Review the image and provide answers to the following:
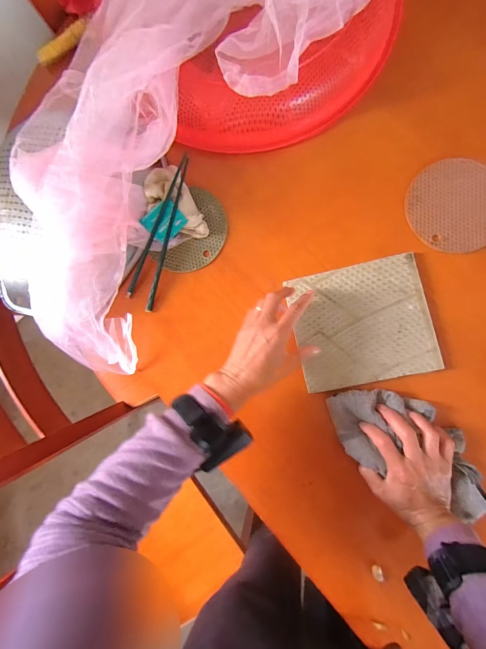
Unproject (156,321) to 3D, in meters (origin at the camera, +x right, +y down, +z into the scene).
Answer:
(-0.140, -0.005, 0.484)

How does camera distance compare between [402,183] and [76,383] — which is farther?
[76,383]

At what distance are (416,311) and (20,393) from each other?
77.0 centimetres

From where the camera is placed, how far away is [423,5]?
51.9cm

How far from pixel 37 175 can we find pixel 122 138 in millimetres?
131

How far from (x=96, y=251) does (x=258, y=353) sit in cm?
28.4

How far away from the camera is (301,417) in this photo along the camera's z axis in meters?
0.458

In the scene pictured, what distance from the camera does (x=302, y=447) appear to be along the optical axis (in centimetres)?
45.0

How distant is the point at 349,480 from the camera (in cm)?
44.1

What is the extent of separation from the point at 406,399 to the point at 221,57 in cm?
54.5

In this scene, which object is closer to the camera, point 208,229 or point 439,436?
point 439,436

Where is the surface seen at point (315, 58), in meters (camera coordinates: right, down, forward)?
(0.101, -0.372, 0.420)

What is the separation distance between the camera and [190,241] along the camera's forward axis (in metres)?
0.484

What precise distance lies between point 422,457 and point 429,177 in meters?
0.400

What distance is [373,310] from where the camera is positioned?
1.431 feet

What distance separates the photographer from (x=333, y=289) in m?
0.446

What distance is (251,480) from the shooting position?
448 mm

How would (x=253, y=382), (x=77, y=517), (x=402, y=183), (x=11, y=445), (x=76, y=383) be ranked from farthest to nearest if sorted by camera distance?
1. (x=76, y=383)
2. (x=11, y=445)
3. (x=402, y=183)
4. (x=253, y=382)
5. (x=77, y=517)

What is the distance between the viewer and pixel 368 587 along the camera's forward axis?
0.426m

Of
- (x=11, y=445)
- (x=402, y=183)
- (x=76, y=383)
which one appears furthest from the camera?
(x=76, y=383)

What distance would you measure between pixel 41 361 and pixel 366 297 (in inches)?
54.28

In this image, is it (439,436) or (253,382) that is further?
(439,436)

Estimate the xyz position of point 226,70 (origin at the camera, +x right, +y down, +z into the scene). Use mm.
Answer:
(-23, -356, 421)
